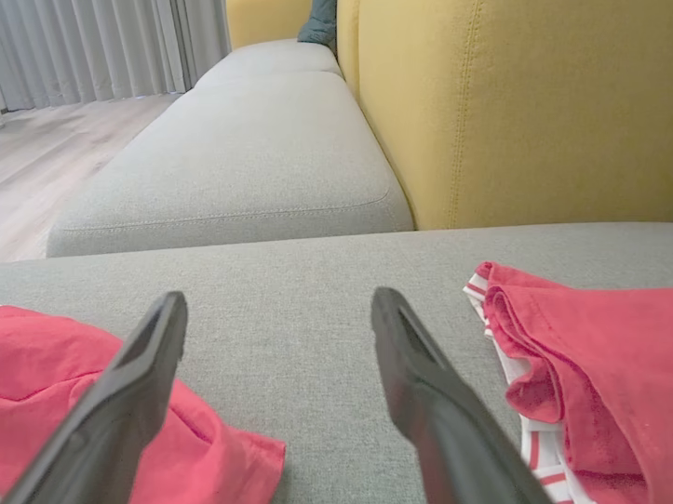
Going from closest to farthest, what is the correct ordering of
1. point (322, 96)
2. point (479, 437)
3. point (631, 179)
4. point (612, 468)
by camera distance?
point (479, 437) < point (612, 468) < point (631, 179) < point (322, 96)

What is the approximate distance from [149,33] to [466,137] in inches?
142.24

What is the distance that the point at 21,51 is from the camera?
3.389 m

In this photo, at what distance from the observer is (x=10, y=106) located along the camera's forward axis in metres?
3.585

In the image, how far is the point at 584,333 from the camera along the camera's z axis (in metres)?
0.262

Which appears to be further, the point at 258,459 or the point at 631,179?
the point at 631,179

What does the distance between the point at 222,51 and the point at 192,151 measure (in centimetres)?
314.4

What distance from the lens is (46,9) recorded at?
128.55 inches

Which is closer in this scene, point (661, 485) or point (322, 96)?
point (661, 485)

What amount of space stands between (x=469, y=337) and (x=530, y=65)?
33.6 centimetres

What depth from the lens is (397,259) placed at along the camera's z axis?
42.8cm

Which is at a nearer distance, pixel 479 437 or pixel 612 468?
pixel 479 437

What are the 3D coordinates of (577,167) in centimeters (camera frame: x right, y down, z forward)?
(27.4, -9.6, 56.7)

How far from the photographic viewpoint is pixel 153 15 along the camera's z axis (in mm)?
3355

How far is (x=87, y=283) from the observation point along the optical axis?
1.363 feet

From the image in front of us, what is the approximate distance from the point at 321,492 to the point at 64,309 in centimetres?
27.8

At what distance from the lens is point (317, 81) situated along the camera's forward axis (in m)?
1.386

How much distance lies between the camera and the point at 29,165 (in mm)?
2144

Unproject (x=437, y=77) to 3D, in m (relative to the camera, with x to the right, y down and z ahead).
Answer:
(0.119, -0.208, 0.575)

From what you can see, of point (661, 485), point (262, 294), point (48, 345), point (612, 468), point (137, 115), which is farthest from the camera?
point (137, 115)

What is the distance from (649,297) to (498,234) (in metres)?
0.192

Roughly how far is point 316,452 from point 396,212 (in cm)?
47.9

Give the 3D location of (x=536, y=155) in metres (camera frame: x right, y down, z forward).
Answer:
(0.225, -0.109, 0.559)
